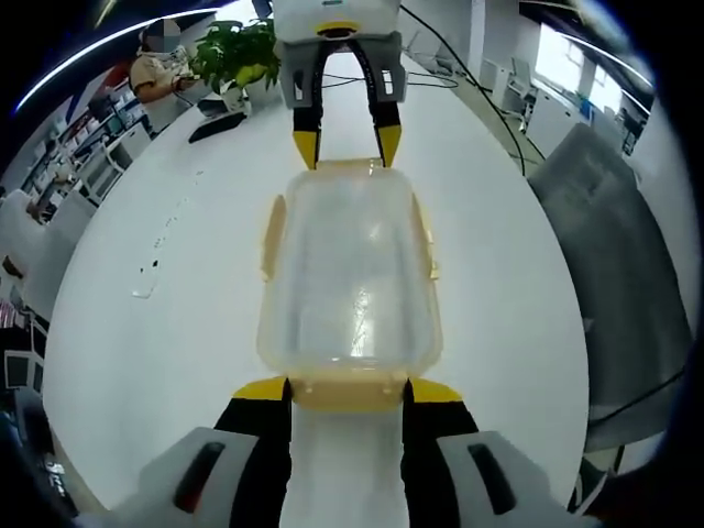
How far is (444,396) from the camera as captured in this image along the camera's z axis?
84 millimetres

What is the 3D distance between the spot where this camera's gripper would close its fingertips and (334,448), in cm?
9.4

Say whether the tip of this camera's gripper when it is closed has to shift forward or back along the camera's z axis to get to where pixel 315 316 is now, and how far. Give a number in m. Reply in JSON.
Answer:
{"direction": "forward", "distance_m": 0.060}

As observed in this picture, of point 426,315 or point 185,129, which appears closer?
point 426,315

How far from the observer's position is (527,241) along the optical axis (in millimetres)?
231

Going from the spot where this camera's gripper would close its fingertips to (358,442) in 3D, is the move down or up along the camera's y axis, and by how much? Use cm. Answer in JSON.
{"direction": "down", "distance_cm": 8.5}

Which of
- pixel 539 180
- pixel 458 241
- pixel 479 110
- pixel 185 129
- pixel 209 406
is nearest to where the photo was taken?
pixel 209 406

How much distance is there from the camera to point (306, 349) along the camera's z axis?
0.569ft

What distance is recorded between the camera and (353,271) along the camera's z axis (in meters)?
0.199

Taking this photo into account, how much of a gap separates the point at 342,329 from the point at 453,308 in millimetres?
105

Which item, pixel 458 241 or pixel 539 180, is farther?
pixel 539 180

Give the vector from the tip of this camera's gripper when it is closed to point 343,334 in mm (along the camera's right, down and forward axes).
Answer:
(-1, -2, 52)

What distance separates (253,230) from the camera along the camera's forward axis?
26.3cm

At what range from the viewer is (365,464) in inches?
5.49

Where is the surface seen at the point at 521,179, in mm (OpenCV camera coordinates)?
(295, -158, 292)

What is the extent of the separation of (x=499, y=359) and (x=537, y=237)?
7.13 inches

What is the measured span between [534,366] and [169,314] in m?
0.402

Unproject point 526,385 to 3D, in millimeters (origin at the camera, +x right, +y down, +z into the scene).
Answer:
(169, 107, 154)

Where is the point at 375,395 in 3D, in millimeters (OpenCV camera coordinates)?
(13, 62, 105)

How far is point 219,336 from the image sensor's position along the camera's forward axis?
20.1cm

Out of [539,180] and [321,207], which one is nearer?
[321,207]

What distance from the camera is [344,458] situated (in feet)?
0.471

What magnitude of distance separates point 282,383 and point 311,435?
0.318 feet

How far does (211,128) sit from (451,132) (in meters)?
0.598

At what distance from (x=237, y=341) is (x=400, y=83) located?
26.7cm

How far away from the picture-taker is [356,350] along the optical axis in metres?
0.170

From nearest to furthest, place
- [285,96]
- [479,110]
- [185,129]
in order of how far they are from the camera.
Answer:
[285,96] → [185,129] → [479,110]
